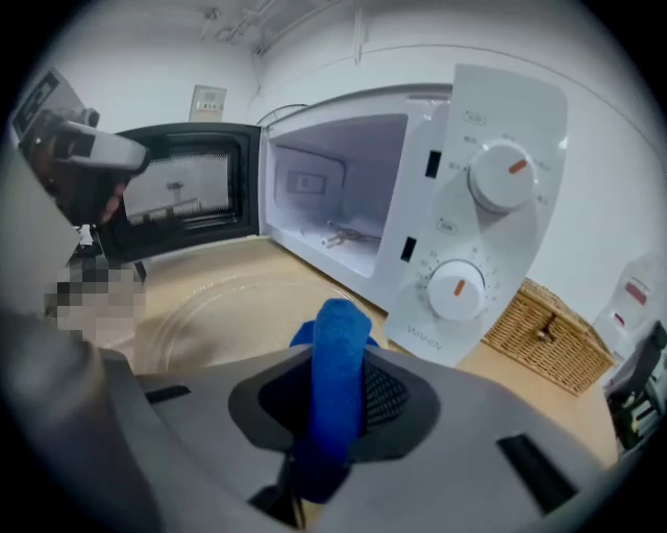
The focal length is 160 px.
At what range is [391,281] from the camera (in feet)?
0.557

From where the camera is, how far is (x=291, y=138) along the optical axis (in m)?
0.240

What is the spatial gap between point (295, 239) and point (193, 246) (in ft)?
0.720

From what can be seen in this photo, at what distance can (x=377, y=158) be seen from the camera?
341 millimetres

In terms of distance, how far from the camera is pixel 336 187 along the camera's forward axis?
46.5 centimetres

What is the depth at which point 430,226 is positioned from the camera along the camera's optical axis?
0.344 feet

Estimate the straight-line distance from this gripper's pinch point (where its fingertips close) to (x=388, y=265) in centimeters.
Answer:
10.4

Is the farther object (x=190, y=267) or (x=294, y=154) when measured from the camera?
(x=294, y=154)

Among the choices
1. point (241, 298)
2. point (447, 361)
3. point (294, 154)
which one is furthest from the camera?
point (294, 154)

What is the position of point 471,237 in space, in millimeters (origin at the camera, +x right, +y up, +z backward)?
(89, 19, -84)

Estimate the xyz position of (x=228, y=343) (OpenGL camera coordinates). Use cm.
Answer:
(-10.8, -7.6, -13.1)

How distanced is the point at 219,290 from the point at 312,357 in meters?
0.184

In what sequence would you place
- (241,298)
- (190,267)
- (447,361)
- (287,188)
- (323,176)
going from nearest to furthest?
(447,361), (241,298), (190,267), (287,188), (323,176)

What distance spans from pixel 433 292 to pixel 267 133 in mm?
381

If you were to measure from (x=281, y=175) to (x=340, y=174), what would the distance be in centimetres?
19.6

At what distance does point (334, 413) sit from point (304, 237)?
0.900ft

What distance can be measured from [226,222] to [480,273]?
1.318 feet

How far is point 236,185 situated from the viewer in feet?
0.897

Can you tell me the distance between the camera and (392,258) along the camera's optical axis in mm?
163

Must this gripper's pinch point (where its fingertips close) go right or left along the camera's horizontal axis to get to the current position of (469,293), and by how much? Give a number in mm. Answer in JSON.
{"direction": "right", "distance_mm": 92}

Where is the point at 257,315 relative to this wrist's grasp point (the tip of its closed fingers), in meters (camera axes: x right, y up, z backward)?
(-0.085, -0.004, -0.063)

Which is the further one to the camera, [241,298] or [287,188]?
[287,188]

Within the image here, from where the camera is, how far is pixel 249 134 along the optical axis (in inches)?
9.10

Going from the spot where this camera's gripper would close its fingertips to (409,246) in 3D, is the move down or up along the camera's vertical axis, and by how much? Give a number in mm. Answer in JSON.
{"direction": "up", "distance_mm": 74}

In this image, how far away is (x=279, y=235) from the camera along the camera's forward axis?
0.313m

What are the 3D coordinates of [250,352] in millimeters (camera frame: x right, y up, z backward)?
(-82, -82, -129)

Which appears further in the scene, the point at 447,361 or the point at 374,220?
the point at 374,220
